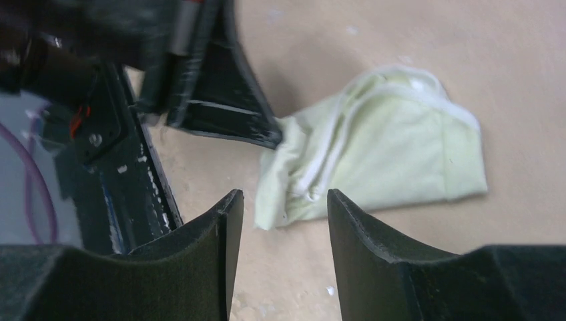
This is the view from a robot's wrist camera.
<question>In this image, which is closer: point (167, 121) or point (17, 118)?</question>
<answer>point (167, 121)</answer>
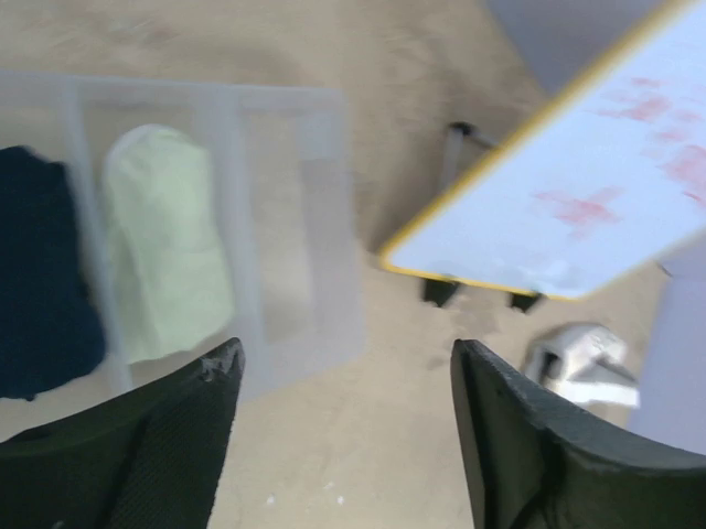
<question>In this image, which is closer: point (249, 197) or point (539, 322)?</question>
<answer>point (249, 197)</answer>
